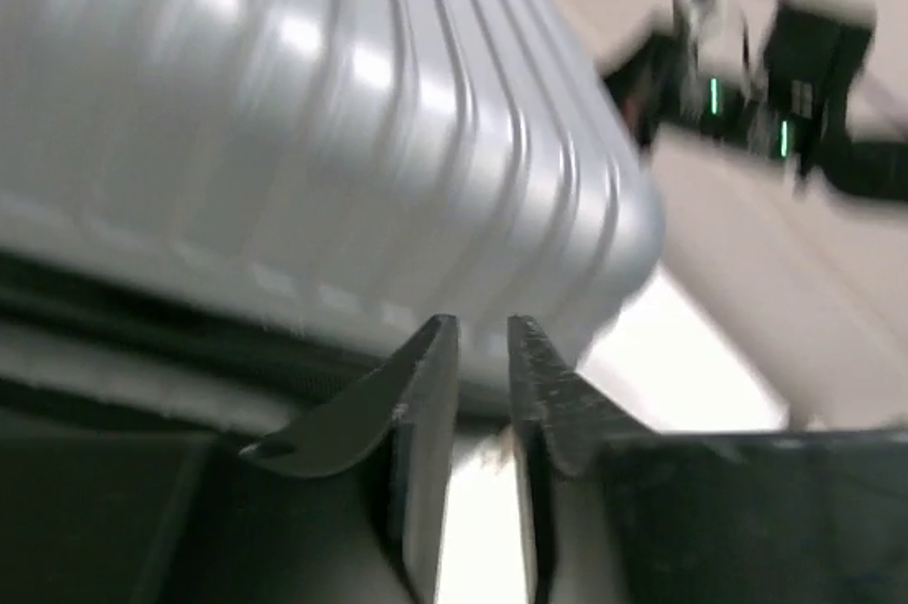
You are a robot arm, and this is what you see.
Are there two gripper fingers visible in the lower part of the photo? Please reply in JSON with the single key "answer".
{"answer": "yes"}
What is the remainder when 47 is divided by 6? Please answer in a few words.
5
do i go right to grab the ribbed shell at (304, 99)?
no
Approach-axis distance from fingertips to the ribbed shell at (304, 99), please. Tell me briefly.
6.9 centimetres ahead.
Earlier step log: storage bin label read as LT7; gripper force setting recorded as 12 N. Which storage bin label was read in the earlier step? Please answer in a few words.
LT7
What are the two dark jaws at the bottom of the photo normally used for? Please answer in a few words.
Grasping and holding objects
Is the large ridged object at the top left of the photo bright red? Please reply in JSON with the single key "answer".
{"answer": "no"}
